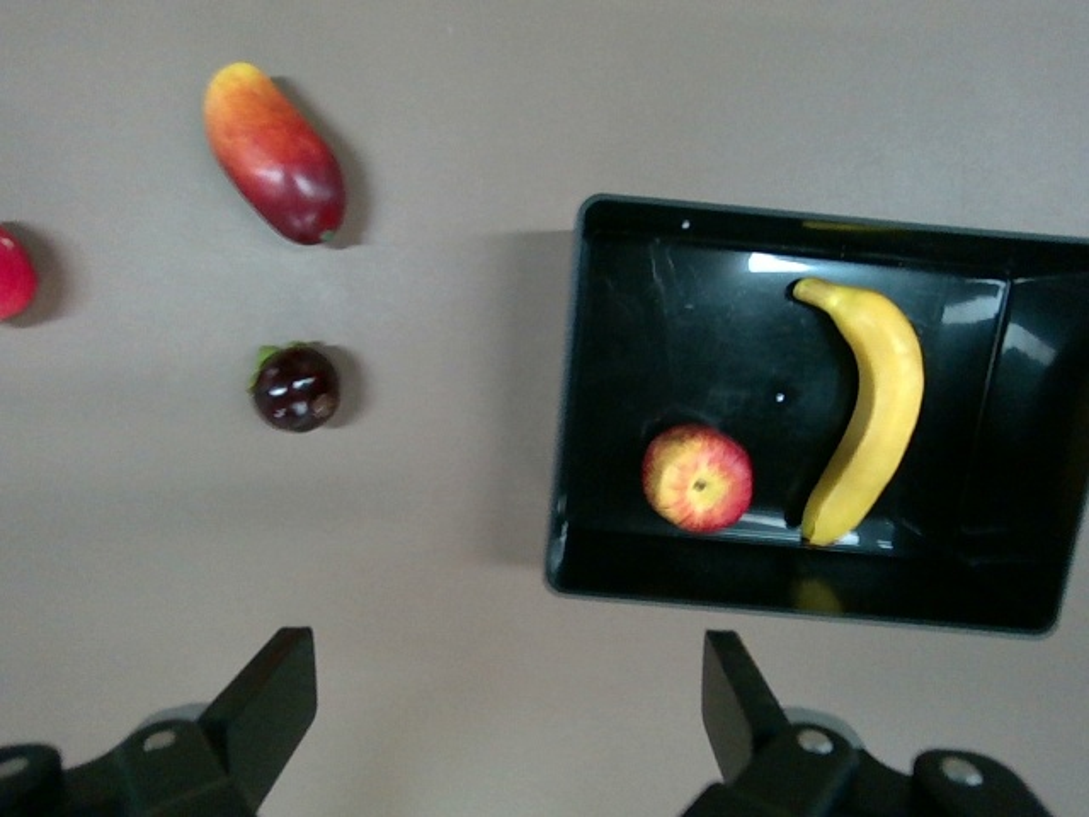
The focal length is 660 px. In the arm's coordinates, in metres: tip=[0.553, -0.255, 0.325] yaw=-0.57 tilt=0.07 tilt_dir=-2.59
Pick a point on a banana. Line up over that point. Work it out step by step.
Banana: at (882, 339)
Going straight down, the gripper lands at: (550, 430)
Offset right in the image ≈ 0.222 m
Offset up in the image ≈ 0.066 m
Image right, in the arm's axes = (cos(yaw), sin(yaw)) = (cos(-0.57), sin(-0.57)) = (0.842, -0.540)
Image up, in the arm's axes = (-sin(yaw), cos(yaw)) = (0.540, 0.842)
Move = offset right × image right + offset up × image up = 0.222 × (0.842, -0.540) + 0.066 × (0.540, 0.842) = (0.223, -0.064) m
Goal = tip + move = (0.553, -0.255) + (0.223, -0.064) = (0.776, -0.319) m
Distance to move = √(0.223² + (-0.064)²) = 0.232 m
Lined up to begin with (within 0.02 m)? 0.232 ≥ 0.02, so no
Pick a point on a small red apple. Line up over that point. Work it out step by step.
Small red apple: at (698, 468)
Going straight down, the gripper lands at: (550, 430)
Offset right in the image ≈ 0.098 m
Offset up in the image ≈ -0.014 m
Image right, in the arm's axes = (cos(yaw), sin(yaw)) = (cos(-0.57), sin(-0.57)) = (0.842, -0.540)
Image up, in the arm's axes = (-sin(yaw), cos(yaw)) = (0.540, 0.842)
Move = offset right × image right + offset up × image up = 0.098 × (0.842, -0.540) + (-0.014) × (0.540, 0.842) = (0.075, -0.065) m
Goal = tip + move = (0.553, -0.255) + (0.075, -0.065) = (0.628, -0.320) m
Distance to move = √(0.075² + (-0.065)²) = 0.099 m
Lined up to begin with (within 0.02 m)? 0.099 ≥ 0.02, so no
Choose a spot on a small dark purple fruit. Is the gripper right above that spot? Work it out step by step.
Small dark purple fruit: at (296, 383)
Going straight down, the gripper lands at: (550, 430)
Offset right in the image ≈ -0.168 m
Offset up in the image ≈ 0.043 m
Image right, in the arm's axes = (cos(yaw), sin(yaw)) = (cos(-0.57), sin(-0.57)) = (0.842, -0.540)
Image up, in the arm's axes = (-sin(yaw), cos(yaw)) = (0.540, 0.842)
Move = offset right × image right + offset up × image up = -0.168 × (0.842, -0.540) + 0.043 × (0.540, 0.842) = (-0.118, 0.127) m
Goal = tip + move = (0.553, -0.255) + (-0.118, 0.127) = (0.435, -0.128) m
Distance to move = √((-0.118)² + 0.127²) = 0.173 m
Lined up (within 0.02 m)? 0.173 ≥ 0.02, so no
